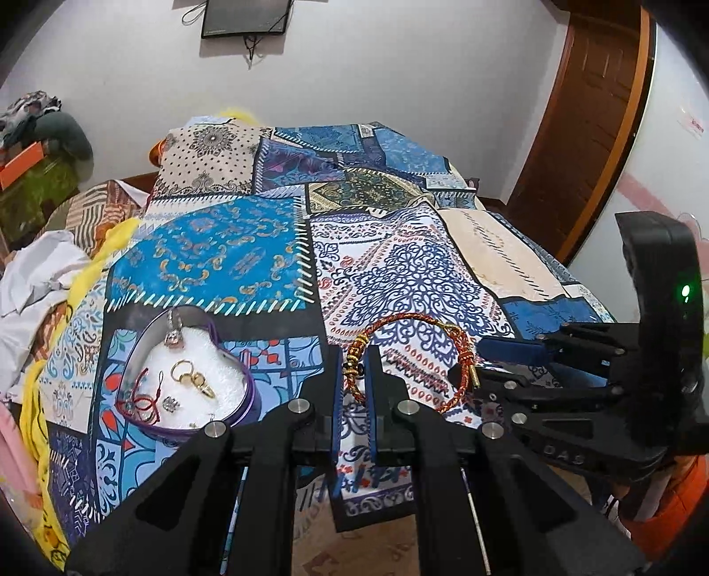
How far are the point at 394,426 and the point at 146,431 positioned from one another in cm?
15.8

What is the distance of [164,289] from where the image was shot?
8.13 inches

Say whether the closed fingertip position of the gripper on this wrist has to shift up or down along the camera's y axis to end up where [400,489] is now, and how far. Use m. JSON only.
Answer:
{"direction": "down", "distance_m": 0.064}

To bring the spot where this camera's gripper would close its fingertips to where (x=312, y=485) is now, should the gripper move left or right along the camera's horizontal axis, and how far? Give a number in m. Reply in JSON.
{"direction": "left", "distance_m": 0.023}

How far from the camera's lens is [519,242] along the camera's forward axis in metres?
0.369

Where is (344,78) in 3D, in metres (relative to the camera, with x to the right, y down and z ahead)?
(-0.056, -1.069, 1.110)

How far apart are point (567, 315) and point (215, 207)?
46.1cm

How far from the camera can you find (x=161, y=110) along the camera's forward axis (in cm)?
88.7

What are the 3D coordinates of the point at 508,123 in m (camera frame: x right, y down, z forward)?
(1.129, -1.193, 1.514)

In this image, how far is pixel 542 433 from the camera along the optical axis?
0.269ft

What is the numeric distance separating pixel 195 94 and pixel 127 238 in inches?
42.91

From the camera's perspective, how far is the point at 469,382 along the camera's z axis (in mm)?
124

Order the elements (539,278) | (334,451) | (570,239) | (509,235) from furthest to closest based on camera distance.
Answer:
(570,239)
(509,235)
(539,278)
(334,451)

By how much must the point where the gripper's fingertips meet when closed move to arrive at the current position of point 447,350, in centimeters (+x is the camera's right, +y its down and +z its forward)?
(6.5, 1.1, 5.2)

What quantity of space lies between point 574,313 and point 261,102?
1.467 m

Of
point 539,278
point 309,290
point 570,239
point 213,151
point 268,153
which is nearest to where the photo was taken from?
point 309,290

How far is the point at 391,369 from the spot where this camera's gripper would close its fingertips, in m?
0.045

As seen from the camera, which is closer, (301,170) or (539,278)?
(539,278)

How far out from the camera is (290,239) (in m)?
0.294

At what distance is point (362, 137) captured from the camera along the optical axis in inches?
28.73

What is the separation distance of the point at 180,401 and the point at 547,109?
2.439 metres

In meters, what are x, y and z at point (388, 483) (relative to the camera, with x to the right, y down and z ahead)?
(0.016, 0.096, 0.106)

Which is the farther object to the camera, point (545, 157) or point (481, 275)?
point (545, 157)

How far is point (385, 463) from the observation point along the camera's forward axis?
0.066 m

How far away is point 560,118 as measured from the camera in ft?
4.157

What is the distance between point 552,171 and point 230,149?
2029 millimetres
